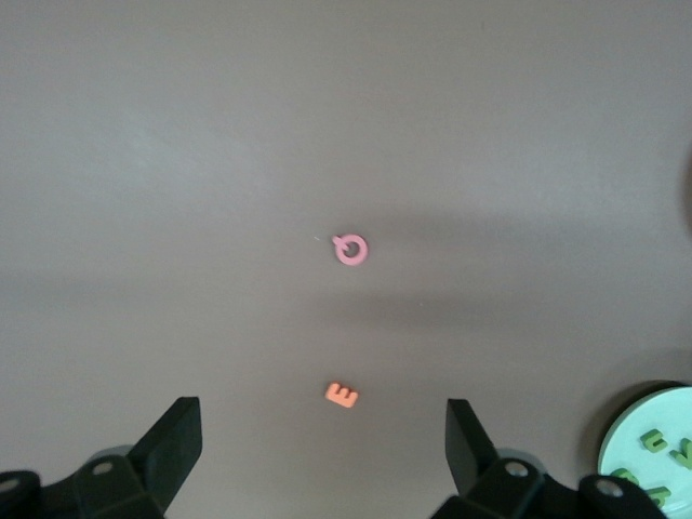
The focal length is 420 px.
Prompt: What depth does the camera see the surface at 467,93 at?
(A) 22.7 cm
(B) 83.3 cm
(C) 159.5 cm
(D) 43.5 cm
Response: D

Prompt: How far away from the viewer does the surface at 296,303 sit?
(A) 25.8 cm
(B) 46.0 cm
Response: B

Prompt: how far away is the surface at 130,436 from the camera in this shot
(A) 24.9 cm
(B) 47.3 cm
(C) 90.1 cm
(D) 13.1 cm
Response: B

